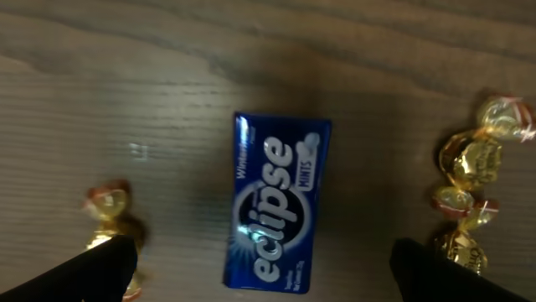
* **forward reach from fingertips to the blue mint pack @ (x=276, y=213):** 0.4 inches
